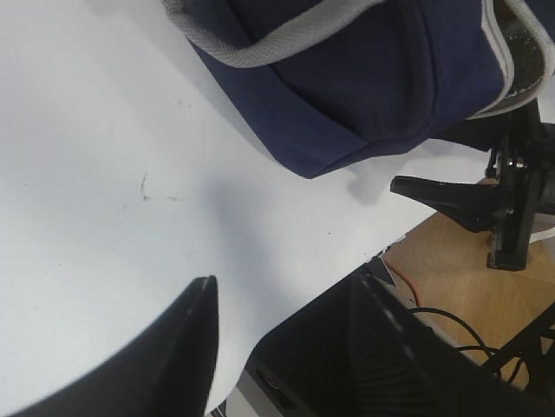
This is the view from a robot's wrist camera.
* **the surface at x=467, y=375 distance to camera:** 72 millimeters
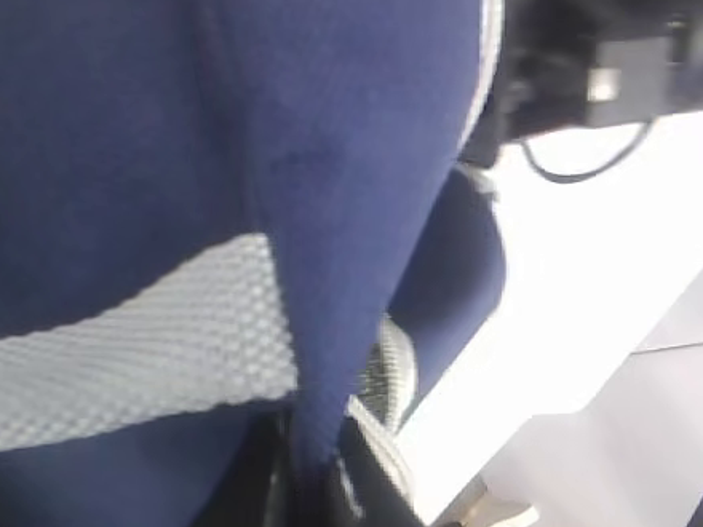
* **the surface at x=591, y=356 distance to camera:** 552 millimeters
